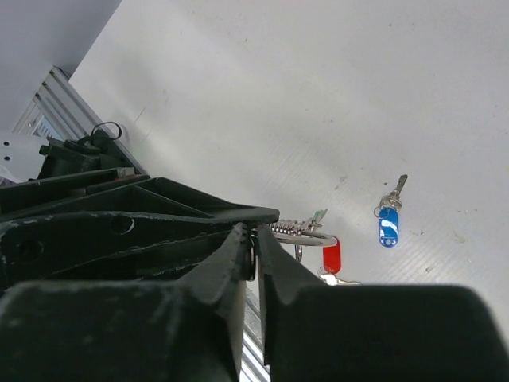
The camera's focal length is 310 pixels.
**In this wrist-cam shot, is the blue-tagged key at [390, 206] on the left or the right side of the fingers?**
right

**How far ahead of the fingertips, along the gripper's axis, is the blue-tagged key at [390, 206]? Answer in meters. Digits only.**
0.150

